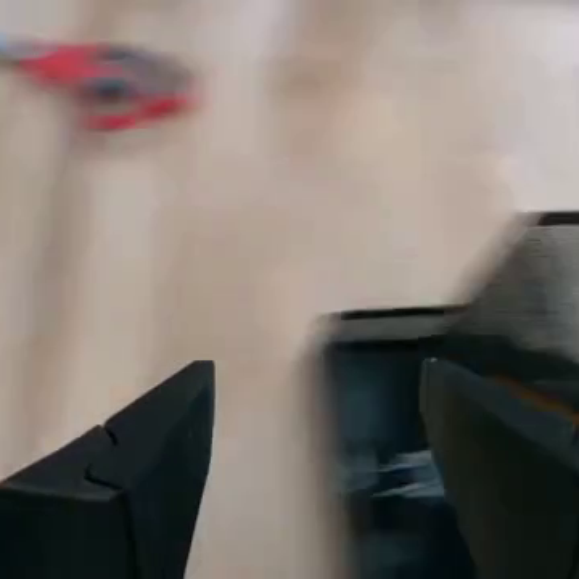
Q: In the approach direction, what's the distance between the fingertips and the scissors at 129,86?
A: 0.224 m in the pointing direction.
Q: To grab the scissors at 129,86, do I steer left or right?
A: Left, judging by the image.
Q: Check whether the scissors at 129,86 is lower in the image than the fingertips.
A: No.
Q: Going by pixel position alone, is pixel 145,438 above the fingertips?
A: No.
